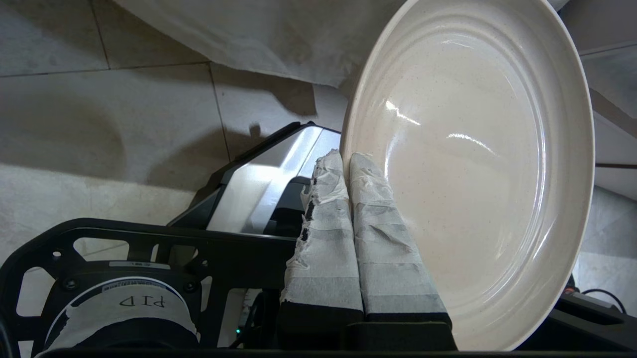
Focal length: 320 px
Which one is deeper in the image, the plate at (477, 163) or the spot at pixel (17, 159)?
The spot at pixel (17, 159).
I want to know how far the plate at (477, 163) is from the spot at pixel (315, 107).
66.7 centimeters.
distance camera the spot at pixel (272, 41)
47.7 centimeters.
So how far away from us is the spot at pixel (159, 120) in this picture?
65.9 centimeters.
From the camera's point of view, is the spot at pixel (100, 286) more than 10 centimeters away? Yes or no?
Yes.
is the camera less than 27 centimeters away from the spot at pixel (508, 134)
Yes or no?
Yes.
